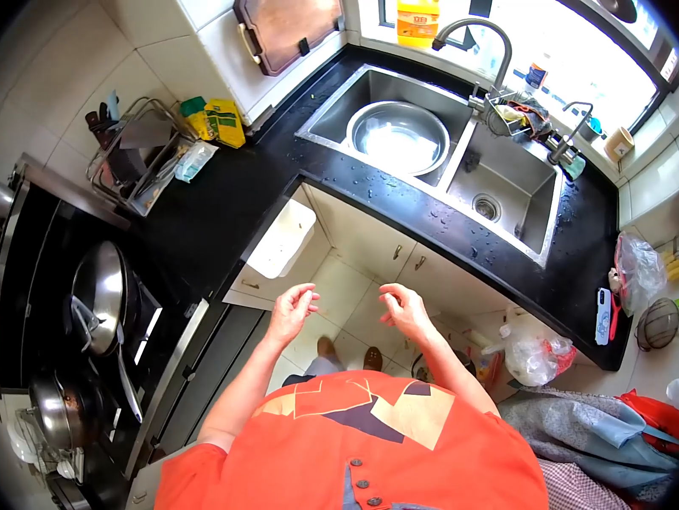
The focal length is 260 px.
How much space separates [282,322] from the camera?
0.433 m

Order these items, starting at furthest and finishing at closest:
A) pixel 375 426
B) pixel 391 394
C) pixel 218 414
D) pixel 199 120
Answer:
pixel 199 120 → pixel 218 414 → pixel 391 394 → pixel 375 426

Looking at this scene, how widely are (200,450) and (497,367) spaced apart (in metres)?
1.411

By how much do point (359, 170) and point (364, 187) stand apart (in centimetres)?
5.1

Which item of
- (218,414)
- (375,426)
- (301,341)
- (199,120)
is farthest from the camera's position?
(301,341)

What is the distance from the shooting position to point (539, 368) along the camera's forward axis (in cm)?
46.5

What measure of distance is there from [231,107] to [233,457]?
74.2 cm

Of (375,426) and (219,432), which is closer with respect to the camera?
(375,426)

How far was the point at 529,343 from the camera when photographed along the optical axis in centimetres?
50.3

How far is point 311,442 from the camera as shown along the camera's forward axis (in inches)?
8.91

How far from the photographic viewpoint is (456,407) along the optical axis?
0.245 meters

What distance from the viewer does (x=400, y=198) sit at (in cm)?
60.2

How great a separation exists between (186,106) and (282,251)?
23.80 inches

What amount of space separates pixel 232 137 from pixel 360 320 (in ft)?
3.252

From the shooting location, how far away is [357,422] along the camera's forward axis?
25.5cm

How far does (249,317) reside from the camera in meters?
0.816

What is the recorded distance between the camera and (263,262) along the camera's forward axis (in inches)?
29.81

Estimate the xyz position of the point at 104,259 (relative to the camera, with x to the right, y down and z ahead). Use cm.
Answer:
(-61.0, 0.5, 47.2)

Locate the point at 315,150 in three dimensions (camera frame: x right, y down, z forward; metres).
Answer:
(-0.064, -0.287, 0.676)

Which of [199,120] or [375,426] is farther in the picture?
[199,120]

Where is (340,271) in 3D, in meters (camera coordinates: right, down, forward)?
(0.006, 0.084, 1.310)

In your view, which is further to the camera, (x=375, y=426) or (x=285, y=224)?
(x=285, y=224)

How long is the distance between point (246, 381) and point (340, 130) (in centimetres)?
76.7
